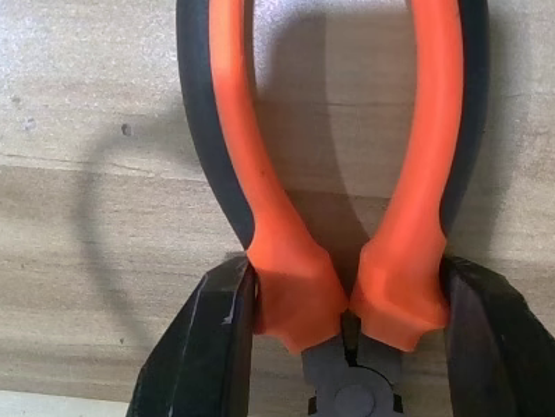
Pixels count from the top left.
- point 393,21 distance from the pliers located at 416,190: 3 cm
- point 152,234 → point 541,216 length: 8 cm
- camera-to-pliers located at 416,190 distance: 10 cm
- direct distance point 308,74–point 52,144: 6 cm
- point 293,228–point 14,82 distance: 7 cm
